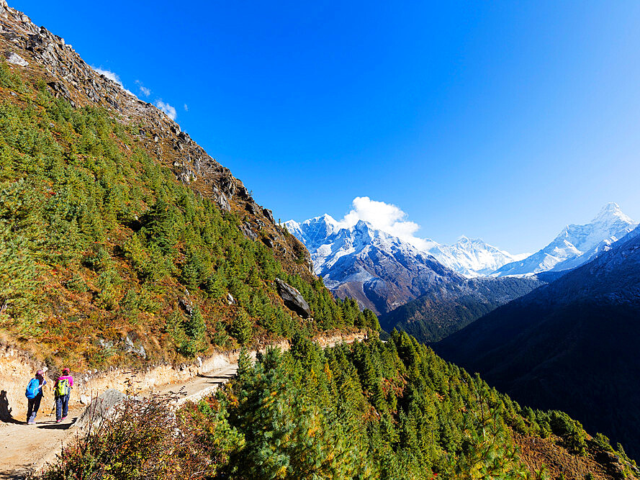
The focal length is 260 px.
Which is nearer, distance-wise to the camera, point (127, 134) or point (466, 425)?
point (466, 425)

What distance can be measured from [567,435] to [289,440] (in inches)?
3458

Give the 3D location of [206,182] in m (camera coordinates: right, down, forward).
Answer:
(-31.92, -16.05, 72.18)

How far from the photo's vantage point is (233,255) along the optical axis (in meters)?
43.5

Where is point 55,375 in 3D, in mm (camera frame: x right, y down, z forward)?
(-14104, 7195, 13360)

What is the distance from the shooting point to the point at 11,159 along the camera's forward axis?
19991mm

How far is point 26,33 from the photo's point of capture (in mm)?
56808

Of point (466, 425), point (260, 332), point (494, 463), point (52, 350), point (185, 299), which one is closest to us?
point (494, 463)

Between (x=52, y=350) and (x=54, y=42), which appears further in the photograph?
(x=54, y=42)

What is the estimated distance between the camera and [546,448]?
5626cm

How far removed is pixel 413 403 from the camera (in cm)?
3874

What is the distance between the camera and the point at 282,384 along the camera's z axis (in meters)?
12.8

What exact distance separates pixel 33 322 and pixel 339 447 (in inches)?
666

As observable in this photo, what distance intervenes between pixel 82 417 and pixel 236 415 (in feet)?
19.5

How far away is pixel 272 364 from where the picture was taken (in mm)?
16603

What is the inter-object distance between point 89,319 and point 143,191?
27642 millimetres

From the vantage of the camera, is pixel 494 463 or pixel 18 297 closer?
pixel 494 463

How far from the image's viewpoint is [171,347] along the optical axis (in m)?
21.3

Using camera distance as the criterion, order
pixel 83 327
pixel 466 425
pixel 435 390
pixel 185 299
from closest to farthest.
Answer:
pixel 466 425, pixel 83 327, pixel 185 299, pixel 435 390

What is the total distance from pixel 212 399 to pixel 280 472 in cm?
900

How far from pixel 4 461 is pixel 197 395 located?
9602mm

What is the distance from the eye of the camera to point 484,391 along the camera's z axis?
242 feet

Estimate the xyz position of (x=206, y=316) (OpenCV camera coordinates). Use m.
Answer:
(-12.99, 8.67, 29.38)
